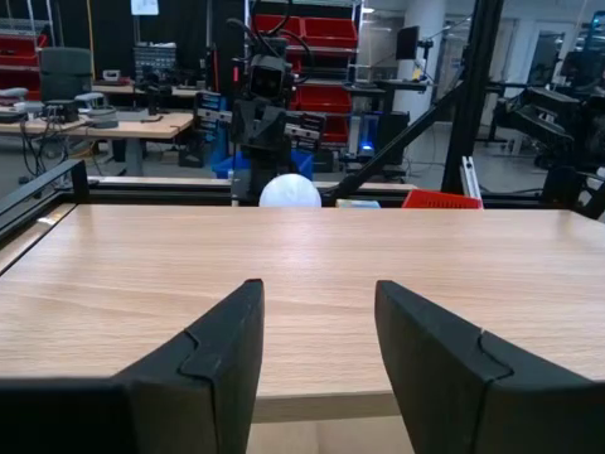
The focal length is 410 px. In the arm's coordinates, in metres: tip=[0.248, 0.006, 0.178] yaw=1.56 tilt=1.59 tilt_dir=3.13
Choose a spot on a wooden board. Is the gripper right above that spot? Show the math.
Wooden board: at (546, 278)
Where the gripper would land: (316, 449)
Gap right in the image ≈ 0.145 m
Gap up in the image ≈ 0.122 m
Image right, in the arm's axes = (cos(yaw), sin(yaw)) = (cos(1.56), sin(1.56)) = (0.011, 1.000)
Image up, in the arm's axes = (-sin(yaw), cos(yaw)) = (-1.000, 0.011)
Move = gap right · image right + gap up · image up = 0.145 · (0.011, 1.000) + 0.122 · (-1.000, 0.011) = (-0.120, 0.146) m
Goal = tip + move = (0.248, 0.006) + (-0.120, 0.146) = (0.128, 0.152) m
Length of the move = √((-0.120)² + 0.146²) = 0.189 m
Lined up (within 0.02 m)? 0.189 ≥ 0.02, so no
